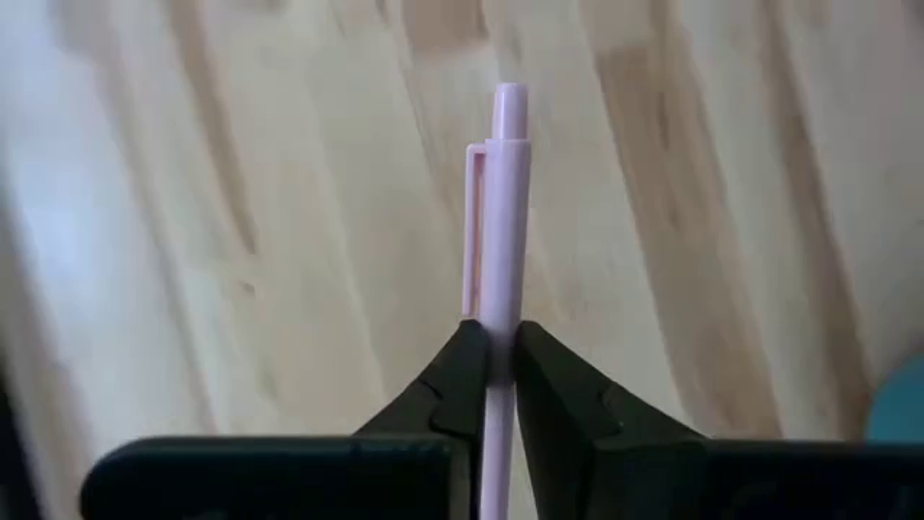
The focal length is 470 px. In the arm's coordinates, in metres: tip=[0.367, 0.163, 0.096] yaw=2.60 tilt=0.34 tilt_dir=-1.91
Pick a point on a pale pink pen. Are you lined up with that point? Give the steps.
Pale pink pen: pixel (497, 217)
Where the gripper would land: (504, 301)
Gap right in the picture ≈ -0.002 m
Gap up in the picture ≈ 0.029 m
Picture right, in the arm's axes = (cos(yaw), sin(yaw)) = (cos(2.60), sin(2.60)) = (-0.857, 0.516)
Picture up, in the arm's axes = (-sin(yaw), cos(yaw)) = (-0.516, -0.857)
Move = gap right × picture right + gap up × picture up = -0.002 × (-0.857, 0.516) + 0.029 × (-0.516, -0.857) = (-0.013, -0.026) m
New position = tip + move = (0.367, 0.163) + (-0.013, -0.026) = (0.354, 0.137) m
Distance to move = √((-0.013)² + (-0.026)²) = 0.029 m
Lined up (within 0.02 m)? 0.029 ≥ 0.02, so no
